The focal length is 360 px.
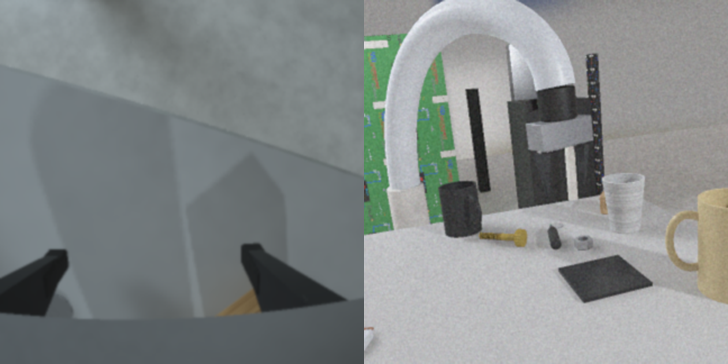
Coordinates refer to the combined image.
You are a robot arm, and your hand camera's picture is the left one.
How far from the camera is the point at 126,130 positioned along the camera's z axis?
19.0 cm

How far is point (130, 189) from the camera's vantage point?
196 millimetres

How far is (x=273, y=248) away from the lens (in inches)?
8.18

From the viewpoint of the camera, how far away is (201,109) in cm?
82.0

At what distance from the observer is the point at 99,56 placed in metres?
0.783

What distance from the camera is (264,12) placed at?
78.1cm

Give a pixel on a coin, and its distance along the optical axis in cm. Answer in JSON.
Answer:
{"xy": [59, 308], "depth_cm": 20.7}

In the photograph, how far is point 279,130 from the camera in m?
0.839
